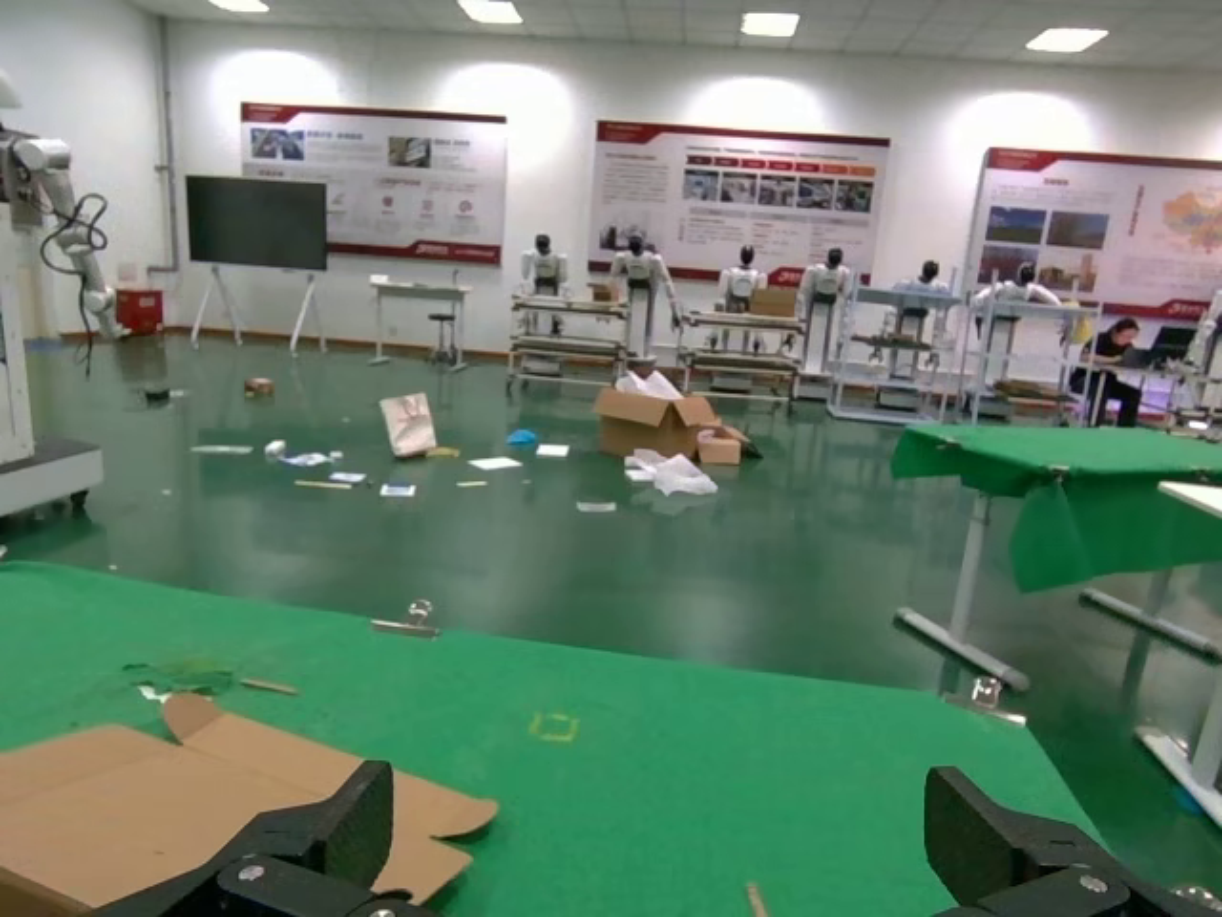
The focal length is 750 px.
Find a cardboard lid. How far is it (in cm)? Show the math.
Location: (638, 409)
Endpoints: (597, 400), (665, 415)
Size in the image = sqrt((665 - 597)^2 + (415 - 400)^2) = 70 px
True size: about 44.1 cm
Distance from the camera = focal length * true size / size in the image = 750 * 44.1 / 70 = 472.5 cm
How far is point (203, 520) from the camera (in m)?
3.19
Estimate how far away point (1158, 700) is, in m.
2.31
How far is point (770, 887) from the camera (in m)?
0.50
